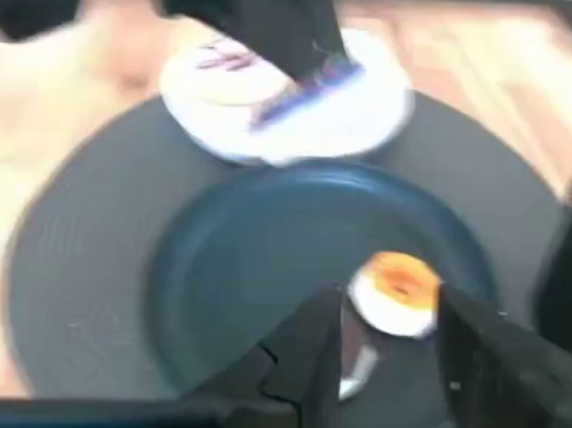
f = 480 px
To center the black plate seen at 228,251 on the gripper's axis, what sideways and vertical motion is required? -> Aligning the claw with the black plate seen at 228,251 in the tool frame takes 8.1 cm left and 5.5 cm down.
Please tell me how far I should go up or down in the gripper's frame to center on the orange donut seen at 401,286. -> The up/down offset of the orange donut seen at 401,286 from the tool axis, in the end effector's frame, is 6.3 cm down.
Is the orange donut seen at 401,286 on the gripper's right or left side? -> Aligning the TCP with the orange donut seen at 401,286 requires a shift to the right.
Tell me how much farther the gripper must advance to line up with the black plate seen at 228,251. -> Moving straight along its axis, the tool tip reaches the level of the black plate seen at 228,251 after 17.2 cm.
